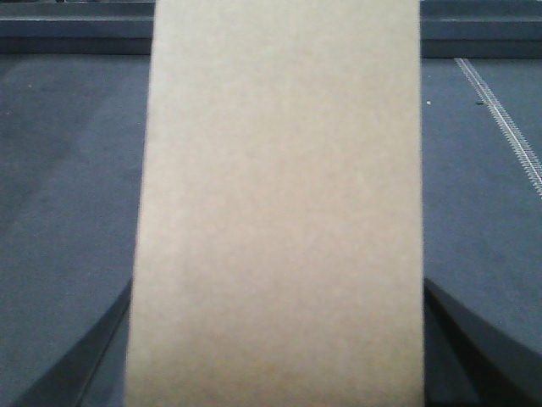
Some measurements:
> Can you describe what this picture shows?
A plain tan, cardboard-like object fills the middle of the view, in front of a dark blue-grey surface with a pale toothed strip on the right.
> distance camera the dark conveyor at column 67, row 170
Answer in inches. Just the number.
25.4
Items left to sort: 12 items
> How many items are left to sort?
There are 12 items left to sort.
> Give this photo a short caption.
Close-up of a tan object over a dark surface
> How far off is the dark conveyor at column 67, row 170 from the tan cardboard box at column 280, row 194 in inches? Just the number.
25.4
> Of the two, the toothed strip at column 508, row 126 and the tan cardboard box at column 280, row 194, which is closest to the camera?
tan cardboard box
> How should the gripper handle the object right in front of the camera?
Hold it with a gentle, even grip so its sides aren't crushed.
> Range to the spot at column 116, row 156 in inches? Just the number.
26.4
